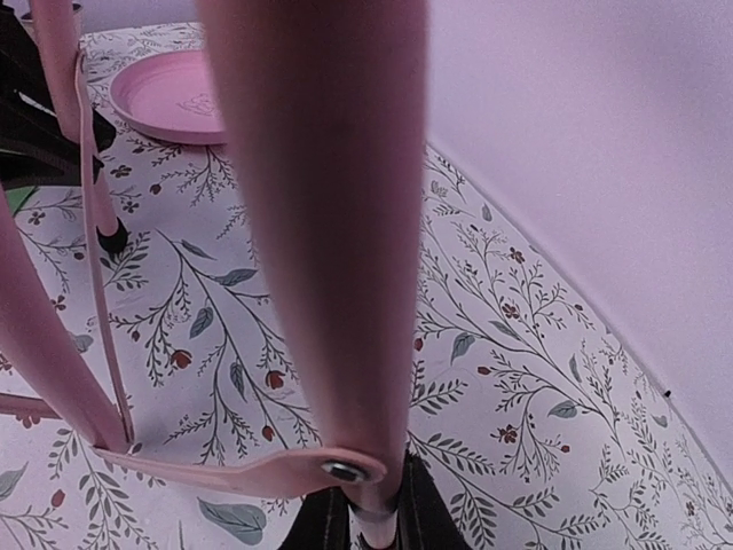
The range from the camera to the surface at (633, 79) is 271 mm.
Of the surface at (436, 502) and the surface at (228, 461), the one farther from the camera is the surface at (228, 461).
From where the picture was taken, the surface at (80, 122) is about 107 mm away.
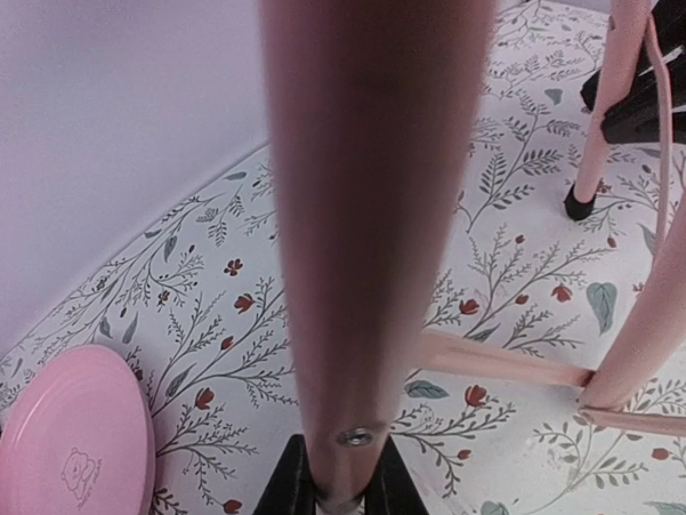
The range from the camera to the surface at (79, 314) is 336 mm.
Of the surface at (66, 463) and the surface at (312, 491), the one farther from the camera is the surface at (66, 463).
From where the picture was taken, the surface at (129, 458) is about 209 mm away.
